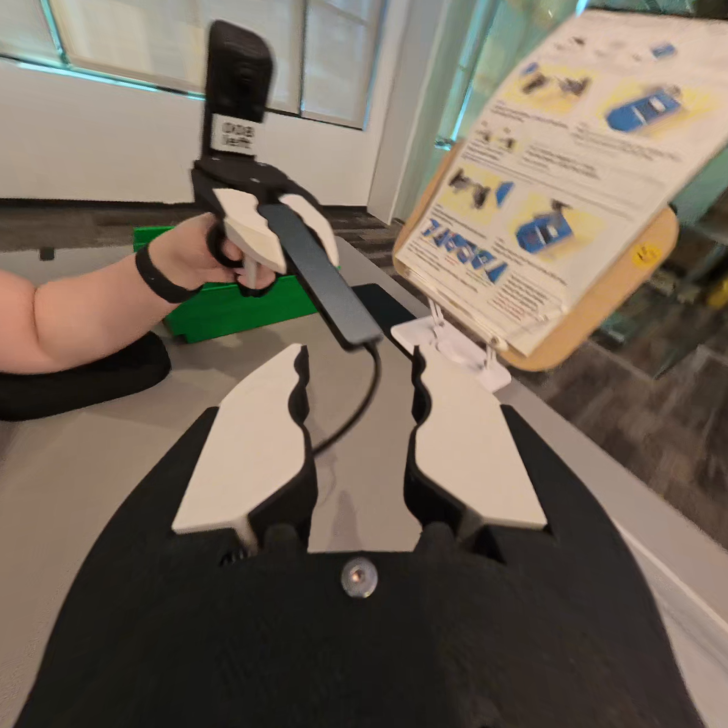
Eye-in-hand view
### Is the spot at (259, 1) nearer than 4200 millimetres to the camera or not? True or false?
true

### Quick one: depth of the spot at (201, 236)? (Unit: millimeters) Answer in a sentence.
It's 274 millimetres away.

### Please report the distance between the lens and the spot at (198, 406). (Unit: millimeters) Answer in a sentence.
It's roughly 411 millimetres from the lens.

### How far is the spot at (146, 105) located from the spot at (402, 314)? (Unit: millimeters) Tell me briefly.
~2615 millimetres

